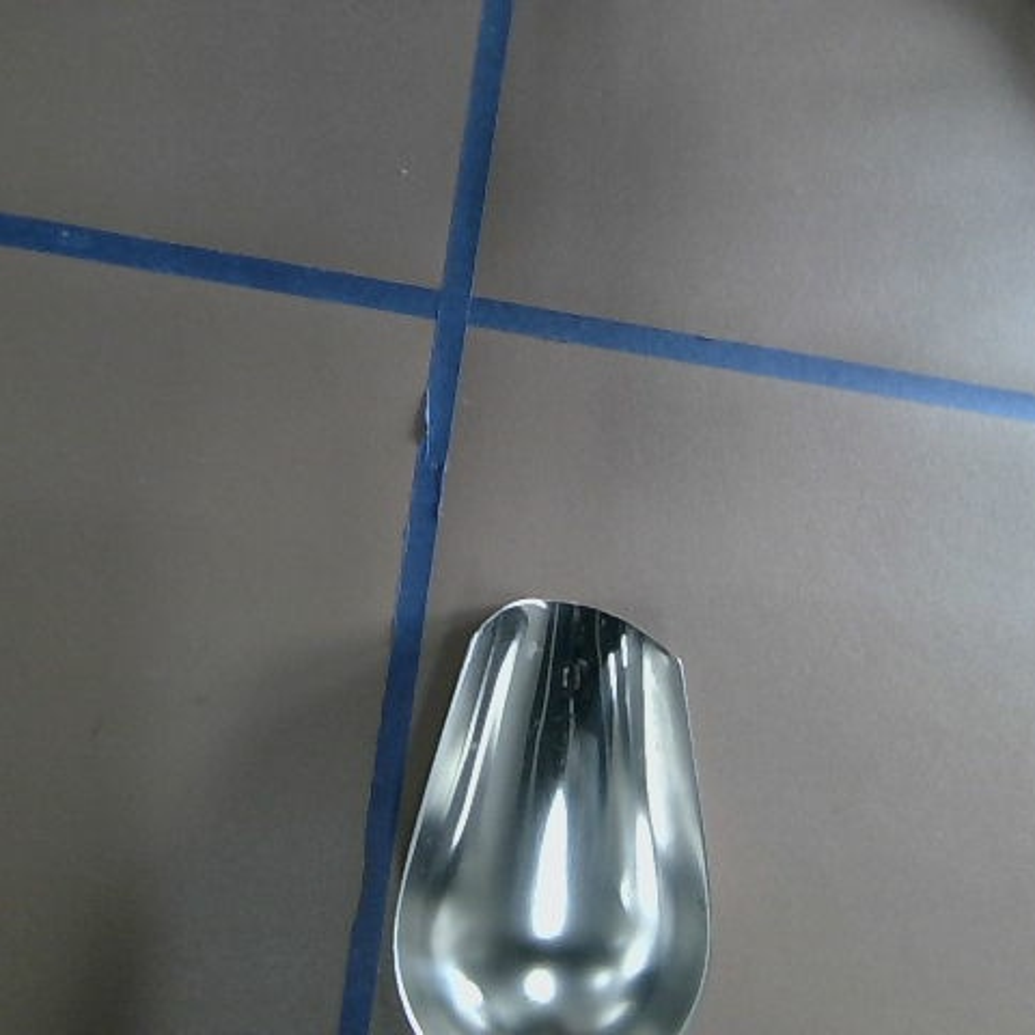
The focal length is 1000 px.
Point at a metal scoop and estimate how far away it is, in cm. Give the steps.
Location: (583, 939)
Opposite edges: (419, 817), (699, 817)
Apparent span = 699 - 419 = 280 px
Real span: about 9.2 cm
Distance = focal length * real span / apparent span = 1000 * 9.2 / 280 = 32.9 cm
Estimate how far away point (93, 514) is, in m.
0.317
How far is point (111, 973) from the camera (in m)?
0.319
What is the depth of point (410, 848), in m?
0.320
